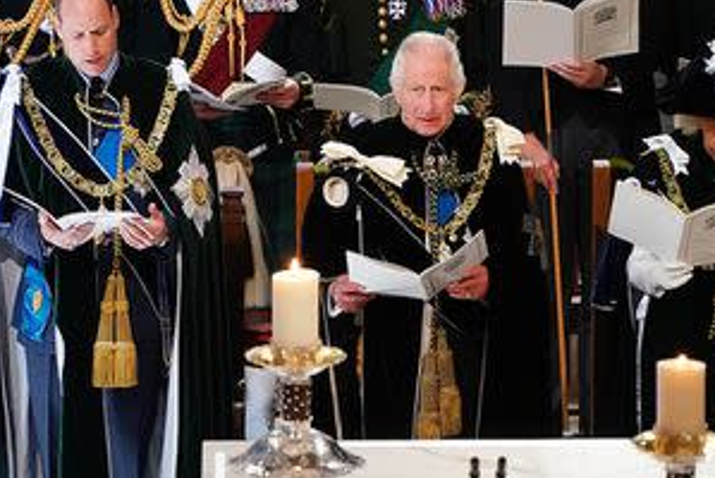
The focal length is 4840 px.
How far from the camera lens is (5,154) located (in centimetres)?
1186

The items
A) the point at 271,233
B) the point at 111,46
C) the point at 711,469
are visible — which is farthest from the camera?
the point at 271,233

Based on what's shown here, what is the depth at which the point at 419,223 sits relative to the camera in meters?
12.2

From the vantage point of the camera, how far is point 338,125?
44.6 feet

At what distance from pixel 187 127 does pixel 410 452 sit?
9.78ft

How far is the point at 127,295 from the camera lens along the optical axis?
12.0 metres

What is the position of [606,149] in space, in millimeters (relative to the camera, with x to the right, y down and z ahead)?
(728, -263, 14154)

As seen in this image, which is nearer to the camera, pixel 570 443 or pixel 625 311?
pixel 570 443

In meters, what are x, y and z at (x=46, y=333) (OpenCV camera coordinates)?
(-0.77, 0.23, 12.00)

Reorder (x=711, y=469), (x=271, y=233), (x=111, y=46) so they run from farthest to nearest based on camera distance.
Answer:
(x=271, y=233), (x=111, y=46), (x=711, y=469)

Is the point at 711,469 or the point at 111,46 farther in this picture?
the point at 111,46

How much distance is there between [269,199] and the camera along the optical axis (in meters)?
14.2

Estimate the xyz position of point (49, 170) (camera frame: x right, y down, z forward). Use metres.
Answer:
(-0.76, -0.17, 11.90)

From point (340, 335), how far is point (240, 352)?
54 centimetres

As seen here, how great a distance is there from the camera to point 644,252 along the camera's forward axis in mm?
12193

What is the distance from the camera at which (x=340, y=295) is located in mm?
12078

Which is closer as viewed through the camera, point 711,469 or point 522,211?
point 711,469

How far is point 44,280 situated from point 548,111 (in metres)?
2.54

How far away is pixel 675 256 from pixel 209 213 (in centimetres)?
119

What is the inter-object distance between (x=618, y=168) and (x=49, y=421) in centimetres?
162

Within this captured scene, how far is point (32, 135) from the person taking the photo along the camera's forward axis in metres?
11.9

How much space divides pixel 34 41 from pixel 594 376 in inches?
99.1

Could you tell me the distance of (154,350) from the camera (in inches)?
476
